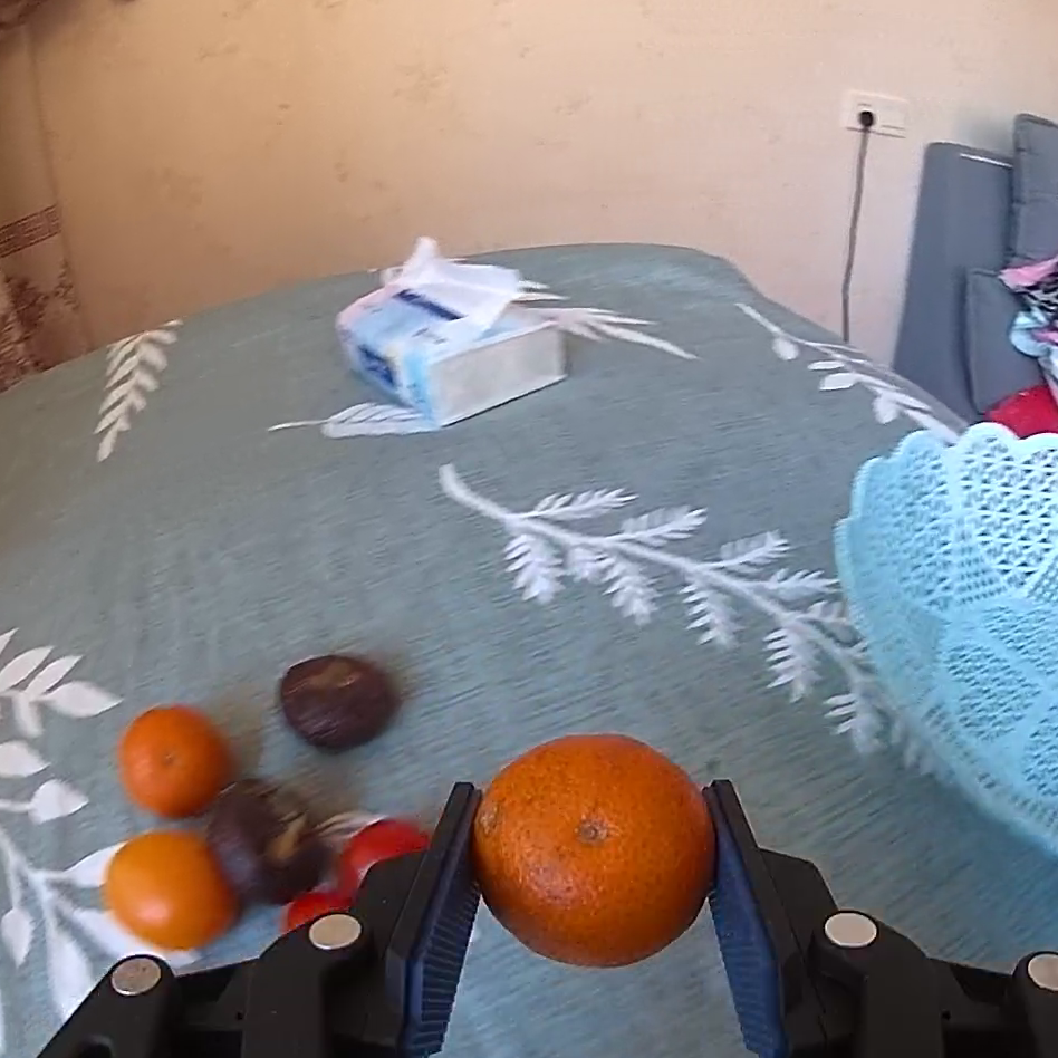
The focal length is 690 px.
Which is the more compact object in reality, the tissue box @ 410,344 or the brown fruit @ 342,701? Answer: brown fruit
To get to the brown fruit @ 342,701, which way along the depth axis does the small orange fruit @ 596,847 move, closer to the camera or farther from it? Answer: farther
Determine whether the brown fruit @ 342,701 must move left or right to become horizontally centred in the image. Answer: right
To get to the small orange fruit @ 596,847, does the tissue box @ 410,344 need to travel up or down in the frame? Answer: down
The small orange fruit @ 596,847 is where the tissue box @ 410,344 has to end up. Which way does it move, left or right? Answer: right
